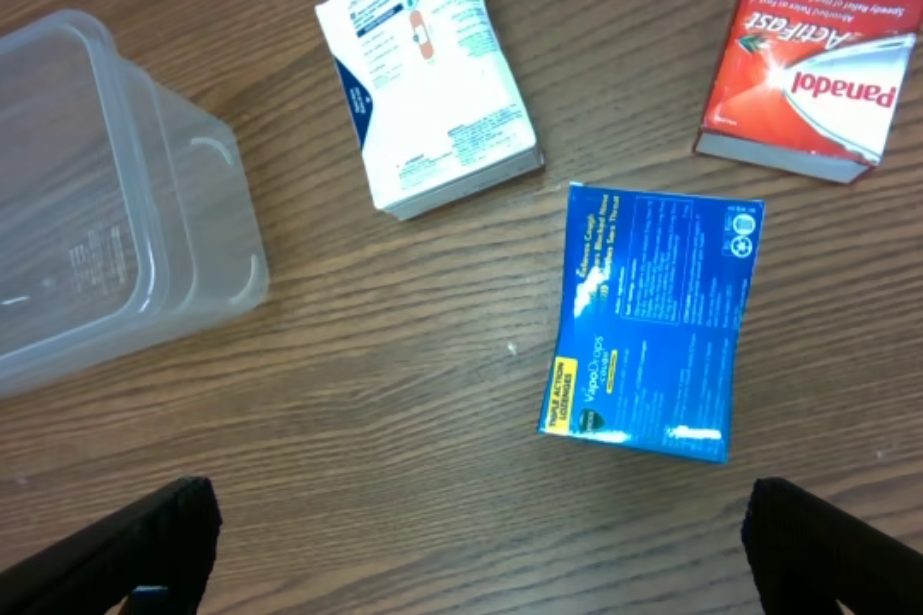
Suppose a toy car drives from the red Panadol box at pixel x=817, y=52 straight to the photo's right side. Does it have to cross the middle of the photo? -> no
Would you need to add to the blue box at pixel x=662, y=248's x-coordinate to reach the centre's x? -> no
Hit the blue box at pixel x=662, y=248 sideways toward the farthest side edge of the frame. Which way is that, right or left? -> left
